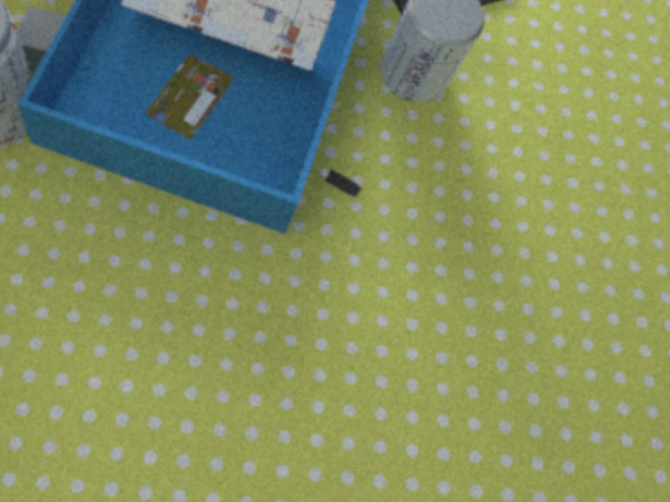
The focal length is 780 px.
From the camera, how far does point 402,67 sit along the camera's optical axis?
30.40 inches

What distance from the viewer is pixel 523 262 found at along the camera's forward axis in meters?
0.781

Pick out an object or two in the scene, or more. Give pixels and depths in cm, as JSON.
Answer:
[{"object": "card", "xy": [190, 96], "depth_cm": 76.4}, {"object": "box", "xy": [229, 2], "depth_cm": 71.6}]

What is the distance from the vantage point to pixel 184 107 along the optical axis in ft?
2.490

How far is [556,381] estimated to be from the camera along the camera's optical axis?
746 millimetres

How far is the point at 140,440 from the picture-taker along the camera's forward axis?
25.64 inches

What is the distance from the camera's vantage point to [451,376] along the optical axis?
0.727 m

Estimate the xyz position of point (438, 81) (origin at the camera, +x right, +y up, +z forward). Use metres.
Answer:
(0.102, 0.168, 0.781)

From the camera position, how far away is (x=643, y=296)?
0.794m

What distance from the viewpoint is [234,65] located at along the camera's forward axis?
78.8cm

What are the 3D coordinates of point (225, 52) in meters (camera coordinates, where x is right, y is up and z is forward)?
(-0.113, 0.206, 0.791)
